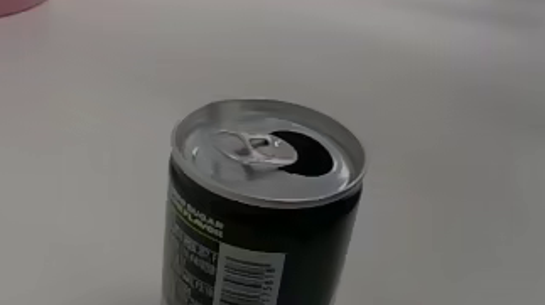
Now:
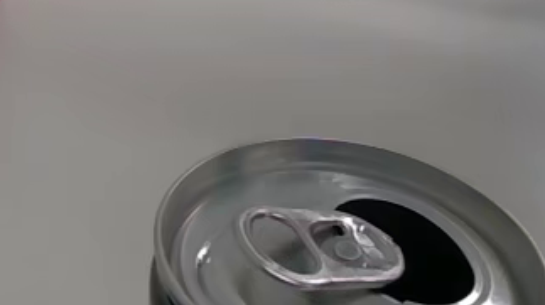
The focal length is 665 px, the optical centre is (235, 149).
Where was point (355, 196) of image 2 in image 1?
[278, 128]
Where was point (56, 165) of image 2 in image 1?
[99, 130]
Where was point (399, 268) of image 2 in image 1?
[294, 159]
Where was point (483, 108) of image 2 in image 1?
[442, 97]
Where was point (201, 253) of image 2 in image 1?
[195, 150]
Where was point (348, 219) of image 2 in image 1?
[271, 138]
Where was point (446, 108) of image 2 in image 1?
[410, 97]
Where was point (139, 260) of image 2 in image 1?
[160, 196]
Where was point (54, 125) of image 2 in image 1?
[97, 101]
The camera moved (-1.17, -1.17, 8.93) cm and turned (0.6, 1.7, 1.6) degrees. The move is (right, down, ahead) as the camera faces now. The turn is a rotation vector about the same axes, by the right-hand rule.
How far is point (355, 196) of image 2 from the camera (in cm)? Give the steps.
In image 1: (278, 128)
Lens distortion: small
Corrected for the turn = (278, 128) rotated by (-0.6, -1.7, -1.6) degrees = (258, 134)
Disparity in x = 258 - 355 = -97 px
Pixels from centre = 258 - 235 = 23 px
Depth = (focal length * move right - pixels from centre * move ahead) / disparity = (665 * (-1.17) - 23 * 8.93) / (-97) = (-778.05 - 205.39) / (-97) = -983.44 / (-97) = 10.1 cm
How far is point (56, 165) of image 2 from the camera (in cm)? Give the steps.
In image 1: (99, 130)
Lens distortion: small
Corrected for the turn = (99, 130) rotated by (-0.6, -1.7, -1.6) degrees = (78, 141)
Disparity in y = 141 - 165 = -24 px
Pixels from centre = 141 - 149 = -8 px
Depth = (focal length * move down - pixels from centre * move ahead) / disparity = (665 * (-1.17) - (-8) * 8.93) / (-24) = (-778.05 - (-71.44)) / (-24) = -706.61 / (-24) = 29.4 cm
